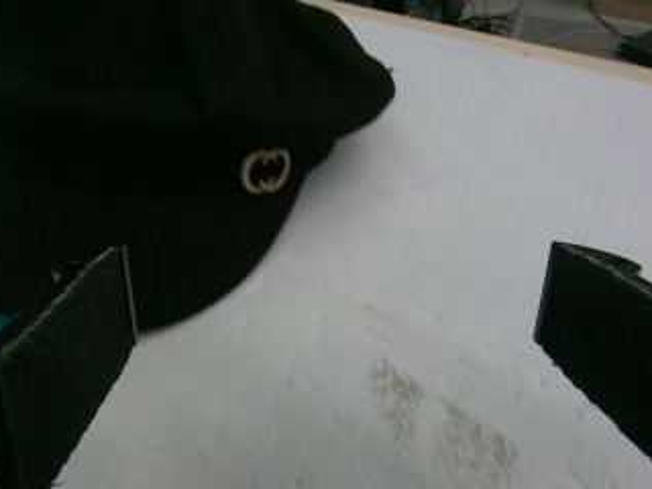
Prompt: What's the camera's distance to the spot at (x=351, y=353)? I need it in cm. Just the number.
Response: 16.1

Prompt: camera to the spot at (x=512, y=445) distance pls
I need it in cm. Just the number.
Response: 14.0

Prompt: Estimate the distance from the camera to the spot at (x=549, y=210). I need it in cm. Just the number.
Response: 22.0

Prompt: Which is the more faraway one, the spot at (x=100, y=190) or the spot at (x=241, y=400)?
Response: spot at (x=100, y=190)

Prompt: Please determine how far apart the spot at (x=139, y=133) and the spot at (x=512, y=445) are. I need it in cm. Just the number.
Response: 16.7

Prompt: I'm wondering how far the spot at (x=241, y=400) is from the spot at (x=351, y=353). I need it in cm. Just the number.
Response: 4.2

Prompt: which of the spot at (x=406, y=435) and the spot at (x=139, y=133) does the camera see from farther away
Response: spot at (x=139, y=133)

